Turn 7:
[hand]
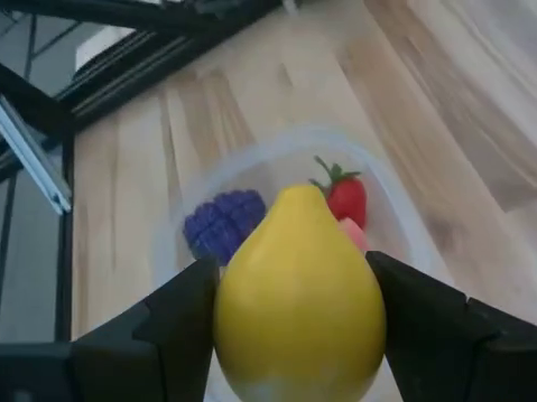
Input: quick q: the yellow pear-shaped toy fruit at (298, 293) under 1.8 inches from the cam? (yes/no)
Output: No
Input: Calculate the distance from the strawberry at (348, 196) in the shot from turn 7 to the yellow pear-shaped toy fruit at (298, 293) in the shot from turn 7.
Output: A straight line from the strawberry at (348, 196) in the shot from turn 7 to the yellow pear-shaped toy fruit at (298, 293) in the shot from turn 7 would be 6.3 inches long.
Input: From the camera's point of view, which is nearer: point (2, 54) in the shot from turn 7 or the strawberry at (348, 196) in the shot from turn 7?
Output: Depth-wise, of point (2, 54) in the shot from turn 7 and the strawberry at (348, 196) in the shot from turn 7, the nearer is the strawberry at (348, 196) in the shot from turn 7.
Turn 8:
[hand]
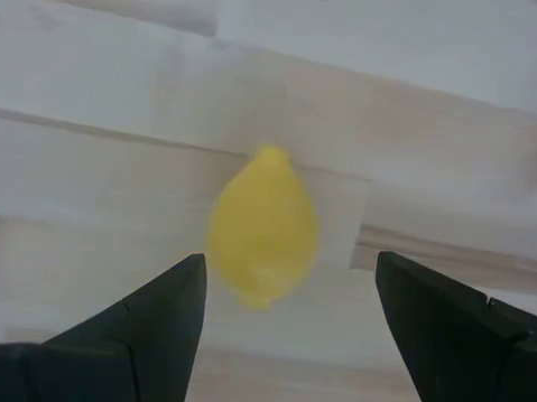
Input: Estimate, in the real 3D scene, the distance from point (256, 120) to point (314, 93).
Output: The real-world distance between point (256, 120) and point (314, 93) is approximately 1.1 inches.
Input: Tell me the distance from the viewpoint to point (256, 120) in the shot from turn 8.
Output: The camera sees point (256, 120) in the shot from turn 8 at a depth of 6.0 inches.
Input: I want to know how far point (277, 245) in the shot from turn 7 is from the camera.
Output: Point (277, 245) in the shot from turn 7 lies at roughly 3.5 inches from the camera.
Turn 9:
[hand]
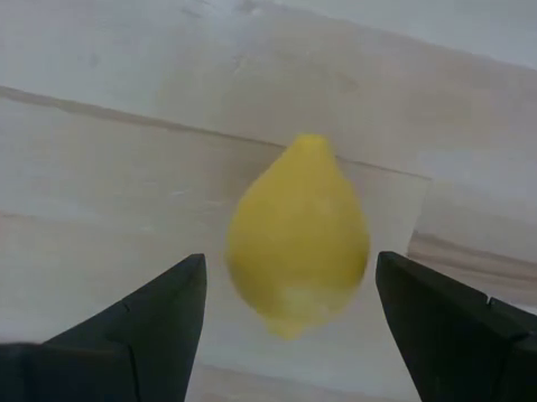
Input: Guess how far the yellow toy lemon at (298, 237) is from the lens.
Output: The distance between the camera and the yellow toy lemon at (298, 237) comes out to 3.8 inches.
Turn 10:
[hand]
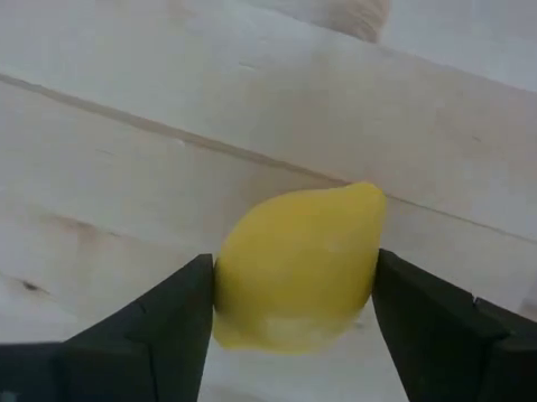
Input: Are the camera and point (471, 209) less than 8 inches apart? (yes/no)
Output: Yes
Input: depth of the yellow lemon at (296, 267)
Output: Looking through the camera, the yellow lemon at (296, 267) is about 3.5 inches away.
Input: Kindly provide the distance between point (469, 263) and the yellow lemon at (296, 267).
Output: The segment joining point (469, 263) and the yellow lemon at (296, 267) has a length of 2.9 inches.
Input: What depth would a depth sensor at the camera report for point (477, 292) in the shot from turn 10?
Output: Point (477, 292) in the shot from turn 10 lies at roughly 5.1 inches from the camera.
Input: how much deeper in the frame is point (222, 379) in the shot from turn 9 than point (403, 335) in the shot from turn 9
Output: Along the optical axis, point (222, 379) in the shot from turn 9 is offset behind point (403, 335) in the shot from turn 9 by 2.3 inches.
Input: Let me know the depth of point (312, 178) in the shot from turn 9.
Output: The photo places point (312, 178) in the shot from turn 9 at a depth of 3.9 inches.
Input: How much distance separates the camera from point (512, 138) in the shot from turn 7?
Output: Point (512, 138) in the shot from turn 7 lies at roughly 9.3 inches from the camera.
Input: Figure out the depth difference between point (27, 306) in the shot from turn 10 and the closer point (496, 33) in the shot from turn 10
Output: Point (27, 306) in the shot from turn 10 is farther from the camera than point (496, 33) in the shot from turn 10 by 1.2 inches.
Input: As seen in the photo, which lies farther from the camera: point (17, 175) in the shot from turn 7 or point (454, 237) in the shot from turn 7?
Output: Comparing how far point (17, 175) in the shot from turn 7 and point (454, 237) in the shot from turn 7 are from the camera, the farther is point (17, 175) in the shot from turn 7.
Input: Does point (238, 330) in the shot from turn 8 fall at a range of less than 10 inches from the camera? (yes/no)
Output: Yes
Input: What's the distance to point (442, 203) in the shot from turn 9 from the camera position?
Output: Along the camera's viewing axis, point (442, 203) in the shot from turn 9 is 5.3 inches out.
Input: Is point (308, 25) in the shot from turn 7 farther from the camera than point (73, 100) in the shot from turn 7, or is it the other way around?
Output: Of point (308, 25) in the shot from turn 7 and point (73, 100) in the shot from turn 7, the more remote from the camera is point (73, 100) in the shot from turn 7.
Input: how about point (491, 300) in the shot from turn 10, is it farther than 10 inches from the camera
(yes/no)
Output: No
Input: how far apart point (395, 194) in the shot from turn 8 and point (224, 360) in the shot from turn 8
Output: Straight-line distance, point (395, 194) in the shot from turn 8 to point (224, 360) in the shot from turn 8: 4.5 inches.
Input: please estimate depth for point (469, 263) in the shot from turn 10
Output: The depth of point (469, 263) in the shot from turn 10 is 5.0 inches.
